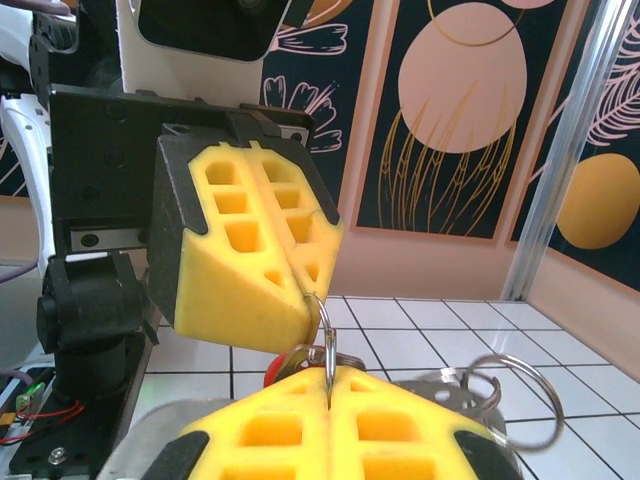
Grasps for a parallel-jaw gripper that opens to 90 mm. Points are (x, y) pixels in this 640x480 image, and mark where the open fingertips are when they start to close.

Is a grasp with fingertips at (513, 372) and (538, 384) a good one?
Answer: No

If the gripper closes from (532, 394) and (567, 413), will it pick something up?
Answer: Yes

